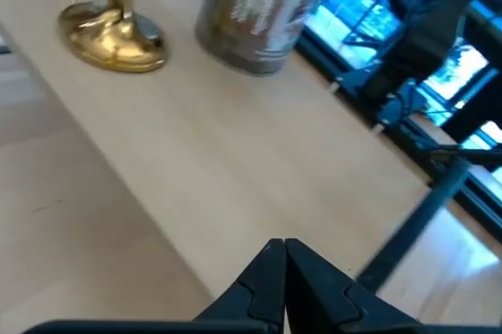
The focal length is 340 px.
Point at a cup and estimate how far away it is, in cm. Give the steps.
Pixel: (252, 30)
Edge pixels: (197, 38), (297, 38)
Size in the image = 297 − 197 = 100 px
True size ≈ 7.3 cm
Depth = focal length × true size / size in the image = 340 × 7.3 / 100 = 24.8 cm
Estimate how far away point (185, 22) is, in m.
0.273
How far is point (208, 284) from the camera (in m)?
0.153
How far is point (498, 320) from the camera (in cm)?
43.9
